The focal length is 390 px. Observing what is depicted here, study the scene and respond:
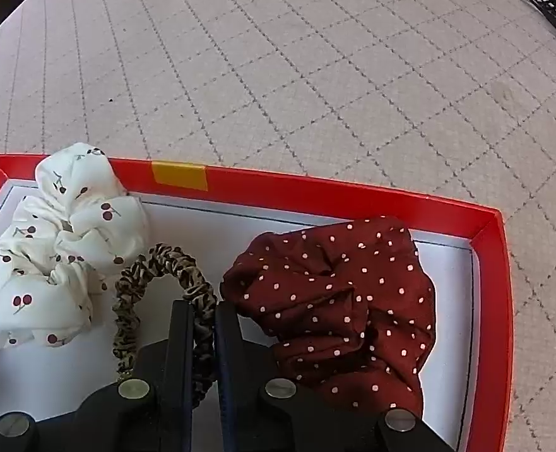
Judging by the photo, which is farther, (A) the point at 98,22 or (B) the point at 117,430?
(A) the point at 98,22

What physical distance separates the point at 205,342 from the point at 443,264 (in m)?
0.099

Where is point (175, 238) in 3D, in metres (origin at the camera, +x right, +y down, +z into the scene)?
(-0.045, 0.006, 0.167)

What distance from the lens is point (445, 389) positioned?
0.128 meters

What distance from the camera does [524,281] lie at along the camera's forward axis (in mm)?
152

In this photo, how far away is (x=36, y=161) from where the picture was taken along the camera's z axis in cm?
17.4

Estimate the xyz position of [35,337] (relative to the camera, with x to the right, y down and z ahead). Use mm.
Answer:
(-84, 41, 114)

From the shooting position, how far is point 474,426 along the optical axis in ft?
0.373

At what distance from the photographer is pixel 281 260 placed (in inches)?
5.14

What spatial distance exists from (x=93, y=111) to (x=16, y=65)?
0.519 ft

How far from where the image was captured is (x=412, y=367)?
10.9cm

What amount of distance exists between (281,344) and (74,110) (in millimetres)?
223

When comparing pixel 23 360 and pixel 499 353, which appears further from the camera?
pixel 23 360

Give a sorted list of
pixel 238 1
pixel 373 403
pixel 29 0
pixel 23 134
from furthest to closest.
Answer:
1. pixel 29 0
2. pixel 238 1
3. pixel 23 134
4. pixel 373 403

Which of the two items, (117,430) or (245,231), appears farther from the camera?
(245,231)

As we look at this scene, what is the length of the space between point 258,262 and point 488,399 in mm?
97

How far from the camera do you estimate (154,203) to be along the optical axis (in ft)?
0.572

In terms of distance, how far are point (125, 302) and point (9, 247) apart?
0.062 m

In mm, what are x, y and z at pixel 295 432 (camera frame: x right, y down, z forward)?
(5, 38, 65)

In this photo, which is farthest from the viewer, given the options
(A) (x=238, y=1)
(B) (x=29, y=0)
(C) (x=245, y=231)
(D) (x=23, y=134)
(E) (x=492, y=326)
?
(B) (x=29, y=0)

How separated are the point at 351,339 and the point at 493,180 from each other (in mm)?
127

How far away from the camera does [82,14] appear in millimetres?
314

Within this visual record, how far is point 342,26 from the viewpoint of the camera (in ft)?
0.824
